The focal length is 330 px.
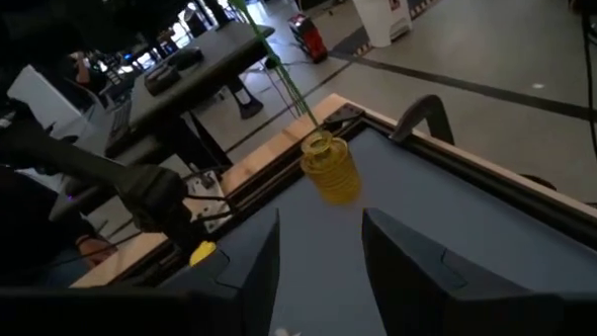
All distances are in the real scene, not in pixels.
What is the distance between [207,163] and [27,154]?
51.4 centimetres

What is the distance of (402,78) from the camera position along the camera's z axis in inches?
90.52

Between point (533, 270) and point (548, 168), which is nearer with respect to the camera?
point (533, 270)

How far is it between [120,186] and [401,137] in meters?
0.42

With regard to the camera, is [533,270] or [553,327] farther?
[533,270]

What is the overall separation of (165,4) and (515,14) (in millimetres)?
2684

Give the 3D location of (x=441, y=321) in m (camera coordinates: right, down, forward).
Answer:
(0.026, 0.028, 0.061)

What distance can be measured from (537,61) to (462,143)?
0.71 m

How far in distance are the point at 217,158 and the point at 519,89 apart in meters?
1.62

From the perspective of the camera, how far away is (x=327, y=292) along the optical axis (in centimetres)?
39.3

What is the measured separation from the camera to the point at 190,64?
93.4 centimetres

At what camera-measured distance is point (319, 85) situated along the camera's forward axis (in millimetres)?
2786

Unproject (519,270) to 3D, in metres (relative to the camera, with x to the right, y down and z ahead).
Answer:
(0.212, 0.098, 0.318)

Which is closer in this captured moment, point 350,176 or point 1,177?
point 350,176

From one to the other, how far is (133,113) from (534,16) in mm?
2486

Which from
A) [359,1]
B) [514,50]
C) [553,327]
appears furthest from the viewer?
[359,1]

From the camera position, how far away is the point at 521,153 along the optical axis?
57.13 inches

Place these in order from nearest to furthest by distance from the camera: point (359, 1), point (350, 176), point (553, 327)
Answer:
1. point (553, 327)
2. point (350, 176)
3. point (359, 1)

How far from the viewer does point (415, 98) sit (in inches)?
81.78

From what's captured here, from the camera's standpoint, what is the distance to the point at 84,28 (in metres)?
0.24

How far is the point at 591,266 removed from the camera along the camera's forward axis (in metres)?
0.29

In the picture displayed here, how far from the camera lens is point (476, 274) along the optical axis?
6.5cm

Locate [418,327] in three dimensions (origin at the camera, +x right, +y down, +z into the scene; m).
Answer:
(0.025, 0.034, 0.070)
